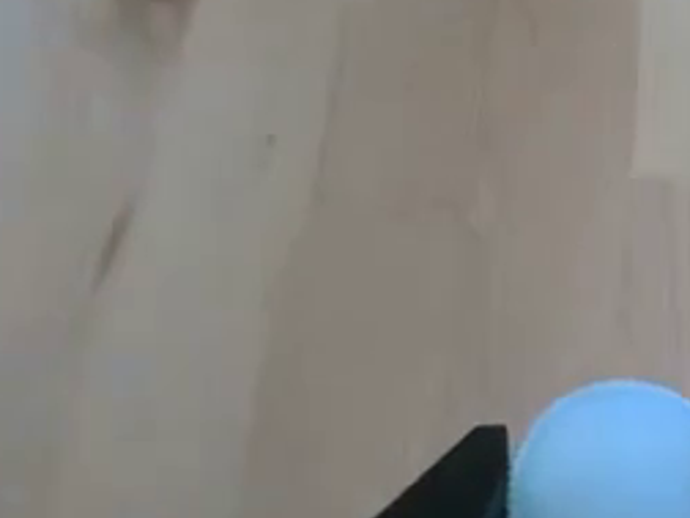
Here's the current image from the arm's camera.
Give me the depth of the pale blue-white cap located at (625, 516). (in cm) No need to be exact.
About 9 centimeters

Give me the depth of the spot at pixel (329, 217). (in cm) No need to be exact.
About 27 centimeters

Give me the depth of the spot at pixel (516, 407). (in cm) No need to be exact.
About 23 centimeters

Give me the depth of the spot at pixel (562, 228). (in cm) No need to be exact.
About 25 centimeters

